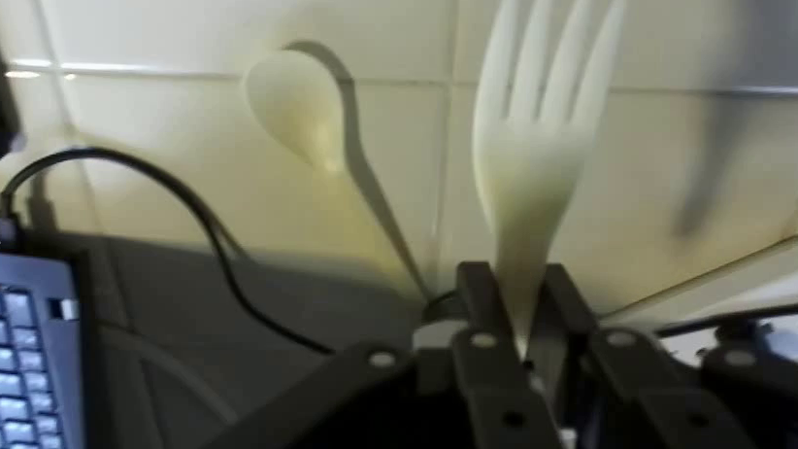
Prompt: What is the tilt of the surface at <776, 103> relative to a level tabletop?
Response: about 0 deg

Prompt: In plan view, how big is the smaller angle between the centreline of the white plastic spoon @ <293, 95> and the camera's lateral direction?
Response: about 67 deg

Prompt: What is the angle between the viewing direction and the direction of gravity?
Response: about 36 deg

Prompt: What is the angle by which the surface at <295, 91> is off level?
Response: about 4 deg

